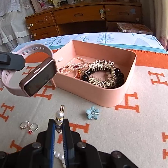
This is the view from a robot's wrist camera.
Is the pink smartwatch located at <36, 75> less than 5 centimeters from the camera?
No
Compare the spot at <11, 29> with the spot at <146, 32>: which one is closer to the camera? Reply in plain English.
It looks like the spot at <146, 32> is nearer.
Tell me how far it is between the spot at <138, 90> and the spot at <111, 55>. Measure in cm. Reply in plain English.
roughly 10.5 centimeters
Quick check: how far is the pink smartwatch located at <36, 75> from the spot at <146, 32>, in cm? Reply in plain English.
roughly 83.9 centimeters
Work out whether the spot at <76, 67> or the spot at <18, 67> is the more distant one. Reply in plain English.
the spot at <76, 67>
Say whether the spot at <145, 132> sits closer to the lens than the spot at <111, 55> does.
Yes
